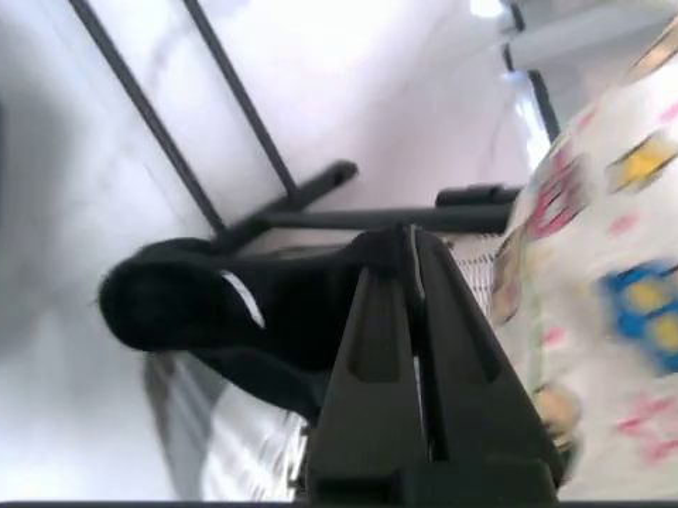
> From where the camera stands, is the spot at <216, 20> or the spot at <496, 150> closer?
spot at <216, 20>
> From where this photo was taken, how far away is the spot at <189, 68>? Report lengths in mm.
692
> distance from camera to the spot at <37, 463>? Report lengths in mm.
642
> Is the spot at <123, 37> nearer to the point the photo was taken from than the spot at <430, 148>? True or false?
true
